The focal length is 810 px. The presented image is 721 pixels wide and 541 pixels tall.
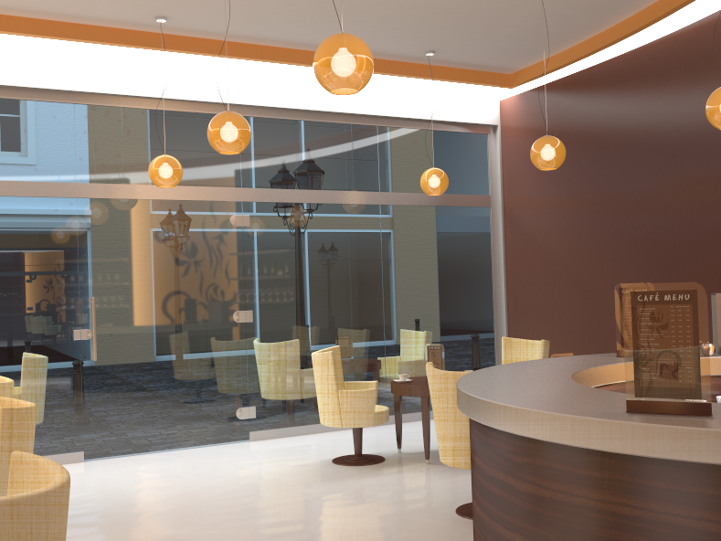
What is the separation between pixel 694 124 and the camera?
23.6 feet

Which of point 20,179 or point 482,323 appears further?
point 482,323

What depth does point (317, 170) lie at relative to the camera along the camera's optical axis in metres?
8.89

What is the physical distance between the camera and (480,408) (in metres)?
3.08

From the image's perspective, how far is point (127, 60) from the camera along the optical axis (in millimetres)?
7912

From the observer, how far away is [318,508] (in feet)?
18.7

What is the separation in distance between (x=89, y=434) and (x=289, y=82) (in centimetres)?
411

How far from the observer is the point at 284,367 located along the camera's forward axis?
8.63m

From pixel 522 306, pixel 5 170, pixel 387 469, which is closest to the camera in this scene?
pixel 387 469

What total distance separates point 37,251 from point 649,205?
5.79 meters

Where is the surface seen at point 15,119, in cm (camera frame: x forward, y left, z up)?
(752, 318, 139)

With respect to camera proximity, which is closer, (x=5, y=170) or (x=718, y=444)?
(x=718, y=444)

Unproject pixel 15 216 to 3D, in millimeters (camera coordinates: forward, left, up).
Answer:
(7485, 3162, 499)

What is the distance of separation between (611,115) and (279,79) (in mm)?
3473

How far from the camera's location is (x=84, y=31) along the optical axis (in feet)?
24.0

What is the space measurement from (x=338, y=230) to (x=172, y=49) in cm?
259

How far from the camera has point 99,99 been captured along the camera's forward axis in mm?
7857

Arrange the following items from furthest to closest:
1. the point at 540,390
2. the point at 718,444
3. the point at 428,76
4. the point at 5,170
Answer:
the point at 428,76 → the point at 5,170 → the point at 540,390 → the point at 718,444

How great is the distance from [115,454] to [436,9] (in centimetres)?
512

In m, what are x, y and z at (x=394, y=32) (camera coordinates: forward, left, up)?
(7.81, -0.33, 2.29)

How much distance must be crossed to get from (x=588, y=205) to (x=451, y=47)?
2187mm

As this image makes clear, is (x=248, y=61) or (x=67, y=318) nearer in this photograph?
(x=67, y=318)

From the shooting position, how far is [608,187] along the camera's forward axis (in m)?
8.30
